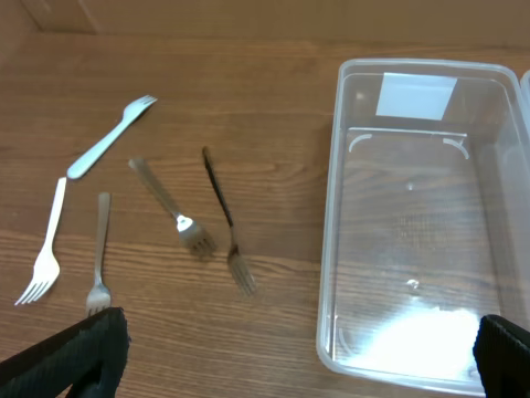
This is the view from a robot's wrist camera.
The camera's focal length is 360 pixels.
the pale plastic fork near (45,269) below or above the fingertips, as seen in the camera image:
Above.
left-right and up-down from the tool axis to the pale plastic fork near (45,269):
Left 27.4 cm, down 16.0 cm.
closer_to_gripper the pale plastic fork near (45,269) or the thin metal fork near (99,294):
The thin metal fork.
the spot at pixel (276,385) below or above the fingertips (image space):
Below.
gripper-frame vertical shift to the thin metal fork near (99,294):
Down 17.3 cm.
